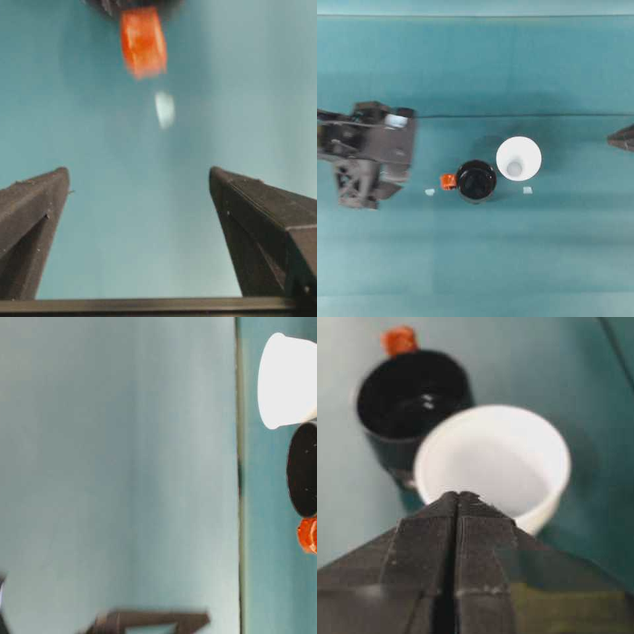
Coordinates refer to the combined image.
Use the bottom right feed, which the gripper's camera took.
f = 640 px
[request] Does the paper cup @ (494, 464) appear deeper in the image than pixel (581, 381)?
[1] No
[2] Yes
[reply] 1
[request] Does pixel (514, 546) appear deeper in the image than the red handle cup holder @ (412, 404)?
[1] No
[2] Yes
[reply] 1
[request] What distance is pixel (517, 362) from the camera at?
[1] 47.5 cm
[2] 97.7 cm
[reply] 1
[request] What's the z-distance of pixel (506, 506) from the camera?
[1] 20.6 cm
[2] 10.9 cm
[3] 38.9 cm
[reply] 3
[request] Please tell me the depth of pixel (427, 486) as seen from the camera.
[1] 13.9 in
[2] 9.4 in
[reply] 1
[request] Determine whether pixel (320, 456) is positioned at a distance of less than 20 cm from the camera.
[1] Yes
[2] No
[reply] 2
